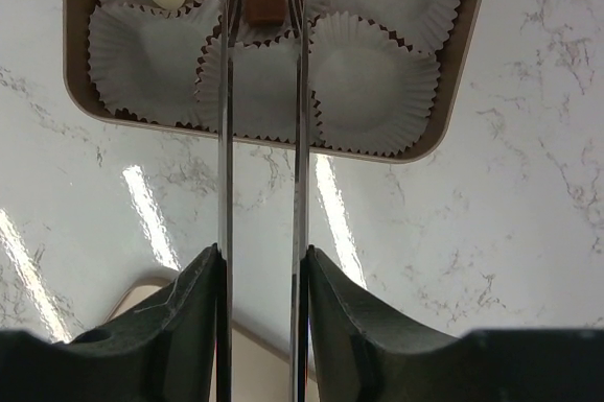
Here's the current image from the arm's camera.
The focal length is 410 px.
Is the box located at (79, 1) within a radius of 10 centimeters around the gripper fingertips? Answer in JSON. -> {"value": false}
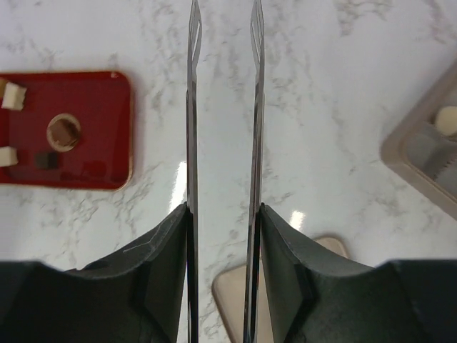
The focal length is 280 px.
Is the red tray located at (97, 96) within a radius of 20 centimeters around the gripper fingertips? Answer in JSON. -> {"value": false}
